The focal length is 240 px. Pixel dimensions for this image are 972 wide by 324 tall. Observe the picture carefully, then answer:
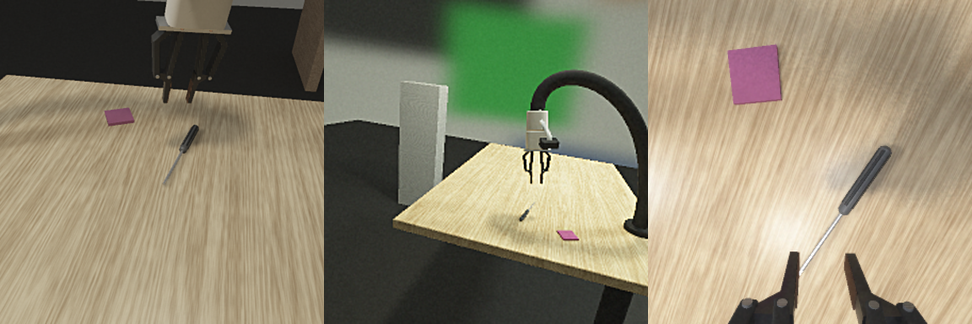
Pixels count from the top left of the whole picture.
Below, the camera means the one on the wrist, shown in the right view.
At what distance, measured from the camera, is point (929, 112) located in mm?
233

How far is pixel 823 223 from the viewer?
9.43 inches

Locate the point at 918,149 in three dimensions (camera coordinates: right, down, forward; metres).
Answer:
(0.105, -0.007, 0.232)

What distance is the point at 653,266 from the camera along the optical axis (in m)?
0.258

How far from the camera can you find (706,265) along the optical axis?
0.251 meters

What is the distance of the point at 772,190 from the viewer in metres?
0.246

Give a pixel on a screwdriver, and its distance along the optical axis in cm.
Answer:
(855, 194), 22.4 cm

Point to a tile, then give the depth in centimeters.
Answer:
(754, 74), 24.3 centimeters

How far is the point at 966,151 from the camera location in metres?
0.228

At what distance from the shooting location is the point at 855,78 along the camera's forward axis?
240 mm

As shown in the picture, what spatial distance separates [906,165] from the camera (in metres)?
0.233
